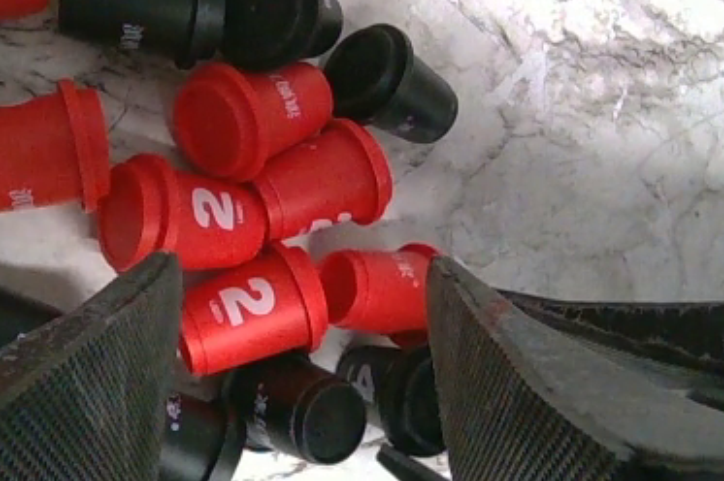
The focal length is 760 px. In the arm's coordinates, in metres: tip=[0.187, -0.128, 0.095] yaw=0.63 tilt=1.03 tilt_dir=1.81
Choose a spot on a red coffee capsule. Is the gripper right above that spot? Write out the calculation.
Red coffee capsule: at (208, 222)
Spot straight below the gripper: (123, 246)
Offset right in the picture ≈ 0.014 m
Offset up in the picture ≈ 0.008 m
Picture right, in the arm's axes = (cos(yaw), sin(yaw)) = (cos(0.63), sin(0.63)) = (0.808, 0.589)
Picture up, in the arm's axes = (-sin(yaw), cos(yaw)) = (-0.589, 0.808)
Move = offset right · picture right + offset up · picture up = 0.014 · (0.808, 0.589) + 0.008 · (-0.589, 0.808) = (0.007, 0.015) m
Goal = tip + move = (0.187, -0.128) + (0.007, 0.015) = (0.194, -0.113) m
Distance to move = √(0.007² + 0.015²) = 0.017 m
Lined up (within 0.02 m)? 0.017 < 0.02, so yes
